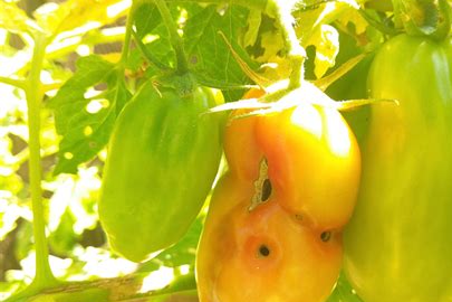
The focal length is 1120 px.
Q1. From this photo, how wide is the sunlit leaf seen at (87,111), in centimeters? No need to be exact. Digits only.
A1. 2

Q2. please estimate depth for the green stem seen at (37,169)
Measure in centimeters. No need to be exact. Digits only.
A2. 37

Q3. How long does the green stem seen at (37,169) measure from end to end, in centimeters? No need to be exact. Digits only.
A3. 8

